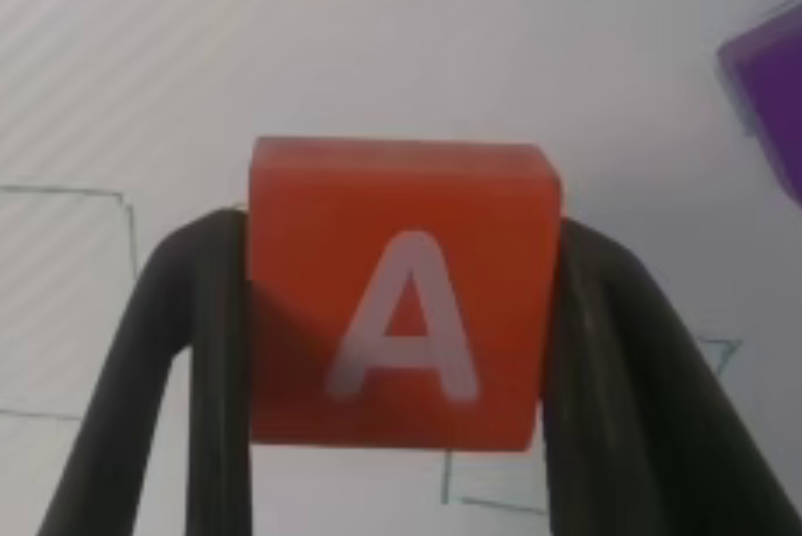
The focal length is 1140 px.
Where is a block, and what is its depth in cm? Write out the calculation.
Position in the image: (397, 225)
Edges: (396, 447), (406, 143)
Size in the image = √((406 − 396)² + (447 − 143)²) = 304 px
True size ≈ 3.1 cm
Depth = focal length × true size / size in the image = 1140 × 3.1 / 304 = 11.6 cm
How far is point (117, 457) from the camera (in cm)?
9.3
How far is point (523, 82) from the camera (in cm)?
20.6
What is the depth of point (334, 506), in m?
0.238
